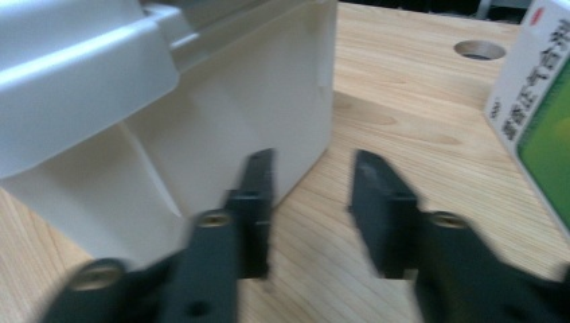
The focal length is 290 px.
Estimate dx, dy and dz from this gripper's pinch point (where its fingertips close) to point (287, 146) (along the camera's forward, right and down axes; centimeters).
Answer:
(5.6, -0.7, -1.8)

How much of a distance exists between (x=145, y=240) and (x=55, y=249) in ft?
0.399

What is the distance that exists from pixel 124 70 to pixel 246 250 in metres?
0.056

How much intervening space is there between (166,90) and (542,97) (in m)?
0.206

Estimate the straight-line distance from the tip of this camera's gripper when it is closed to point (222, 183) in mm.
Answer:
35

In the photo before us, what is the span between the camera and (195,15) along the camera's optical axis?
0.280ft

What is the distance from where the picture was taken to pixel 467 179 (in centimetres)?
19.2

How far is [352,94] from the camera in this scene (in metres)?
0.275

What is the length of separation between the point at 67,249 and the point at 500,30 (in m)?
0.476

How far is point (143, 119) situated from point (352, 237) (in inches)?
5.11

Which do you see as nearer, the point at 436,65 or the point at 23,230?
the point at 23,230

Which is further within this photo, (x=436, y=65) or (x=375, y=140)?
(x=436, y=65)

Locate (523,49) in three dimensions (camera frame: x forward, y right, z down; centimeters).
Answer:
(18.7, 15.5, -7.3)

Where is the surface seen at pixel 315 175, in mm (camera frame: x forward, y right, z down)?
(208, 22, 9)

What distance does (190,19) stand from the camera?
0.085 metres

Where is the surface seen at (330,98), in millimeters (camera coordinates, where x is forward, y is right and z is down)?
(185, 29, -40)

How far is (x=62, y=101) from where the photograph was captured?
65 mm

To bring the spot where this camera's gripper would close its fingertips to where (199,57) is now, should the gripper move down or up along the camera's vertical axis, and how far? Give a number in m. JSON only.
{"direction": "up", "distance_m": 0.042}

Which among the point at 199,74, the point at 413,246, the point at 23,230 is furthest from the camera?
the point at 23,230

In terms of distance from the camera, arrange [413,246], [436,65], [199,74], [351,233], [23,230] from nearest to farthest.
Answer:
[413,246] < [199,74] < [351,233] < [23,230] < [436,65]

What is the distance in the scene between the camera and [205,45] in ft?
0.304

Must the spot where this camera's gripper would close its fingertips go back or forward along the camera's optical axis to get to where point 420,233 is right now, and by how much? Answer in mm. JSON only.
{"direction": "back", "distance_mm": 39}

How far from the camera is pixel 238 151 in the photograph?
0.124 metres

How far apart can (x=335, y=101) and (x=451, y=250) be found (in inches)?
8.79

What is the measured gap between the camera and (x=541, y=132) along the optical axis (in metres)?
0.172

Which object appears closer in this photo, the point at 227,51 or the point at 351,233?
the point at 227,51

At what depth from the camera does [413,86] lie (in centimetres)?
27.5
